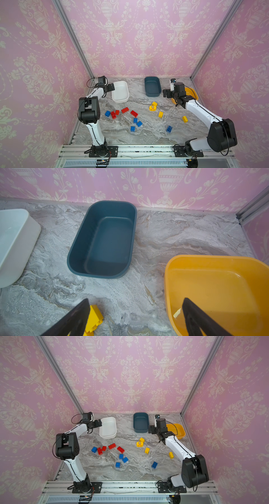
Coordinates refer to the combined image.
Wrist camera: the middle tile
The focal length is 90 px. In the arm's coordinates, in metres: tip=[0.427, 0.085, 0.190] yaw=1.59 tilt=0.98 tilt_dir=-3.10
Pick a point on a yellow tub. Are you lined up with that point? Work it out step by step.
Yellow tub: at (218, 281)
Going straight down, the gripper lands at: (136, 305)
Offset right in the image ≈ 0.230 m
Offset up in the image ≈ 0.054 m
Image right, in the arm's axes = (cos(yaw), sin(yaw)) = (cos(1.59), sin(1.59)) = (-0.019, 1.000)
Image up, in the arm's axes = (-sin(yaw), cos(yaw)) = (-1.000, -0.019)
Move = offset right * image right + offset up * image up = 0.230 * (-0.019, 1.000) + 0.054 * (-1.000, -0.019) = (-0.058, 0.229) m
New position = tip + move = (0.427, 0.085) + (-0.058, 0.229) = (0.369, 0.314) m
Distance to move = sqrt((-0.058)^2 + 0.229^2) = 0.236 m
Lined up (within 0.02 m)? 0.236 >= 0.02, so no
